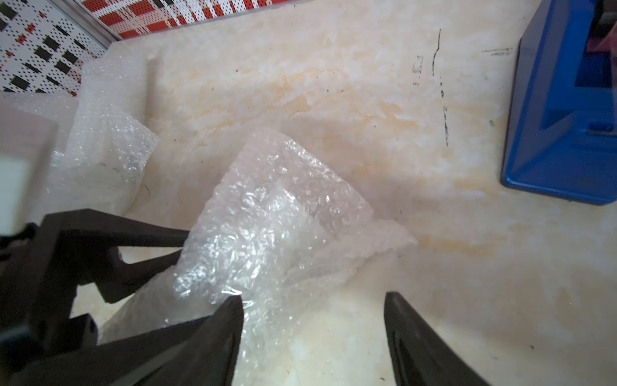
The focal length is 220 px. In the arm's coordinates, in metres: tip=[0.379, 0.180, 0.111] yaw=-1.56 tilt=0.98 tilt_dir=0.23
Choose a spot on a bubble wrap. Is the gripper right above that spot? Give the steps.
Bubble wrap: pixel (262, 234)
Spot straight below the gripper: (347, 312)
Offset right in the image ≈ -0.038 m
Offset up in the image ≈ 0.040 m
Image right, in the arm's axes = (cos(yaw), sin(yaw)) = (cos(-1.56), sin(-1.56)) = (0.011, -1.000)
Image up, in the arm's axes = (-sin(yaw), cos(yaw)) = (1.000, 0.011)
Move = offset right × image right + offset up × image up = -0.038 × (0.011, -1.000) + 0.040 × (1.000, 0.011) = (0.040, 0.038) m
Goal = tip + move = (0.379, 0.180) + (0.040, 0.038) = (0.419, 0.218) m
Distance to move = √(0.040² + 0.038²) = 0.055 m
Lined up (within 0.02 m)? 0.055 ≥ 0.02, so no
